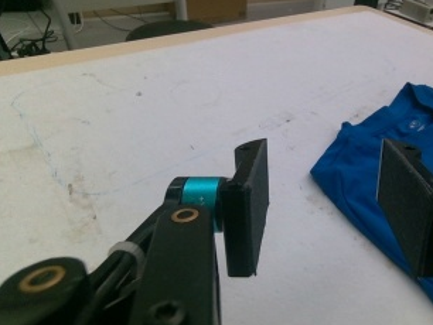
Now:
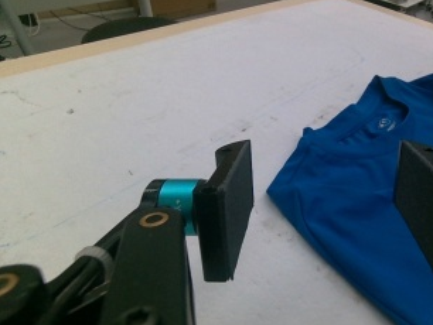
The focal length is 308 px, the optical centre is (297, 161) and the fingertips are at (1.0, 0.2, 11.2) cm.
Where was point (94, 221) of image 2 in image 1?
[165, 182]
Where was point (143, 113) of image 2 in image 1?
[200, 100]
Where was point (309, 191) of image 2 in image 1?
[349, 173]
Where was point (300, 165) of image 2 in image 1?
[339, 153]
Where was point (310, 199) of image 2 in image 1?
[350, 180]
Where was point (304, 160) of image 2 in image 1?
[343, 149]
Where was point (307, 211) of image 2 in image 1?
[347, 190]
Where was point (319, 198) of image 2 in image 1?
[357, 180]
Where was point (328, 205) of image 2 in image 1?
[365, 187]
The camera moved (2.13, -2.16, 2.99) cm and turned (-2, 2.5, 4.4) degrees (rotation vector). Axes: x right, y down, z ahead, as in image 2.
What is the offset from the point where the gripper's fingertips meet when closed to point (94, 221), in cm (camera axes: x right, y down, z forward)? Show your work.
Match in image 1: (165, 182)
Lens distortion: small
Without the rotation = (165, 182) rotated by (2, -2.5, -4.4) degrees = (151, 182)
Shift in x = 151 − 94 = 57 px
Pixels from centre = 151 − 297 = -146 px
Depth = (focal length × move right − pixels from centre × move ahead) ÷ shift = (308 × 2.13 − (-146) × 2.99) ÷ 57 = (656.04 − (-436.54)) ÷ 57 = 1092.58 ÷ 57 = 19.2 cm
Right of the camera = (x − centre x) × depth ÷ focal length = (94 − 297) × 19.2 ÷ 308 = -12.7 cm
Down from the camera = (y − centre y) × depth ÷ focal length = (221 − 161) × 19.2 ÷ 308 = 3.7 cm
From the fingertips = (right, down, depth) − fingertips = (-12.7, 3.7, 19.2) − (1.0, 0.2, 11.2) = (-13.7, 3.5, 8.0) cm
Is that point where the fingertips would close? no
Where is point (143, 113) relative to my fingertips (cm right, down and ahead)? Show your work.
Match in image 1: (200, 100)
Lens distortion: small
Without the rotation = (200, 100) rotated by (2, -2.5, -4.4) degrees = (179, 96)
Shift in x = 179 − 143 = 36 px
Pixels from centre = 179 − 297 = -118 px
Depth = (focal length × move right − pixels from centre × move ahead) ÷ shift = (308 × 2.13 − (-118) × 2.99) ÷ 36 = (656.04 − (-352.82)) ÷ 36 = 1008.86 ÷ 36 = 28.0 cm
Right of the camera = (x − centre x) × depth ÷ focal length = (143 − 297) × 28.0 ÷ 308 = -14.0 cm
Down from the camera = (y − centre y) × depth ÷ focal length = (113 − 161) × 28.0 ÷ 308 = -4.4 cm
From the fingertips = (right, down, depth) − fingertips = (-14.0, -4.4, 28.0) − (1.0, 0.2, 11.2) = (-15.0, -4.6, 16.8) cm
Is that point where the fingertips would close? no
